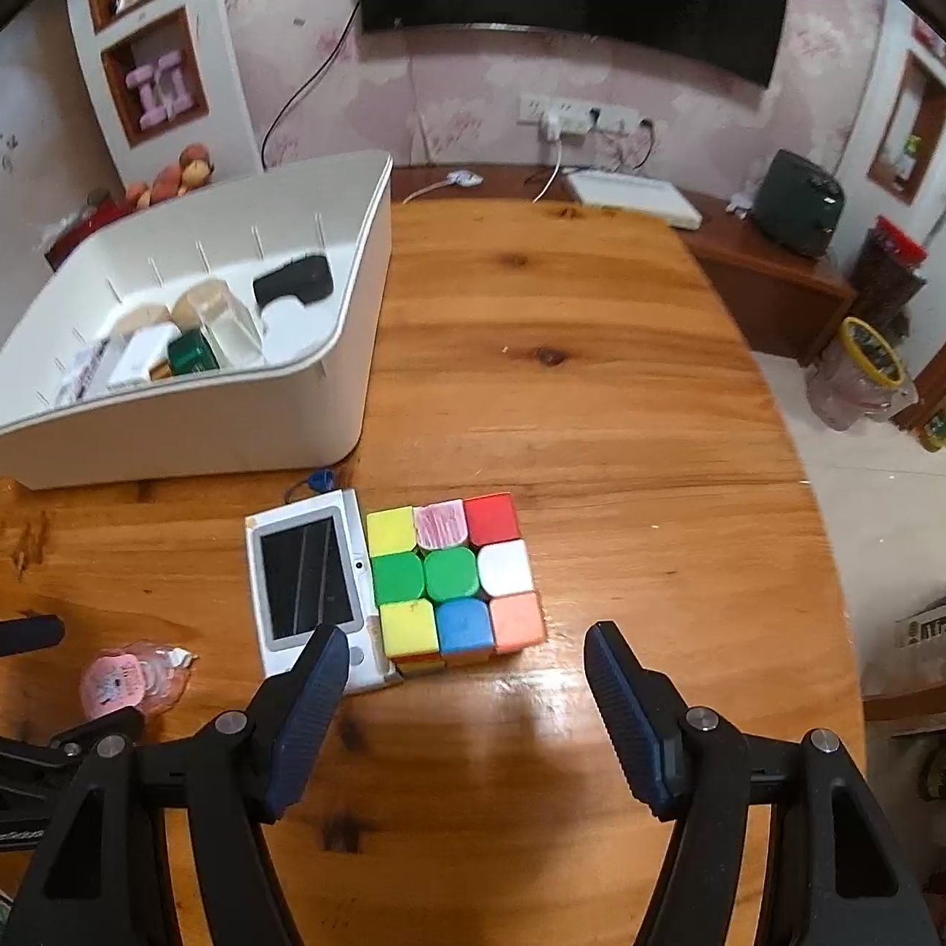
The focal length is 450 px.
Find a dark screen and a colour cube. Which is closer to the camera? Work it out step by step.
Dark screen: at (309, 575), depth ≈ 17.9 cm
Colour cube: at (455, 575), depth ≈ 14.7 cm
Depths: 14.7 < 17.9
Answer: colour cube
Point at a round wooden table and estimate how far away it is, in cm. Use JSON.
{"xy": [571, 350], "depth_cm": 26.6}
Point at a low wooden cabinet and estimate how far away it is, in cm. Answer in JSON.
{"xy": [753, 255], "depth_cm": 83.9}
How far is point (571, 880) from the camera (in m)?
0.143
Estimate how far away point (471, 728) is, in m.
0.175
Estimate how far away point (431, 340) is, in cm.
26.8
